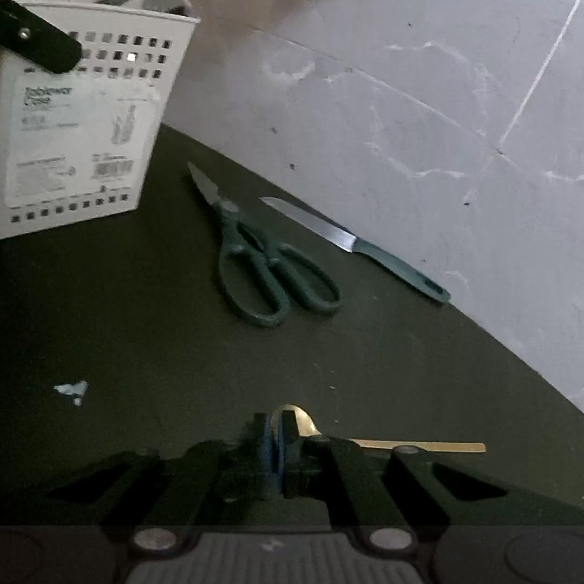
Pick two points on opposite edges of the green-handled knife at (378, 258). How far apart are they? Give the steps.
Real size ≈ 18.6 cm
Edge pixels: (267, 196), (449, 297)
Size in the image = √((449 − 267)² + (297 − 196)²) = 208 px
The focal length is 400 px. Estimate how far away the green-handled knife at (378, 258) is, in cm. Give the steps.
Distance = focal length × real size / size in the image = 400 × 18.6 / 208 = 35.8 cm
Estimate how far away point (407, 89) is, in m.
0.28
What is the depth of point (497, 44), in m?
0.22
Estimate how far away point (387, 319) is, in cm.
28.6
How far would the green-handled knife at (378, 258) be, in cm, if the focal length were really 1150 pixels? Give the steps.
Distance = focal length × real size / size in the image = 1150 × 18.6 / 208 = 102.8 cm
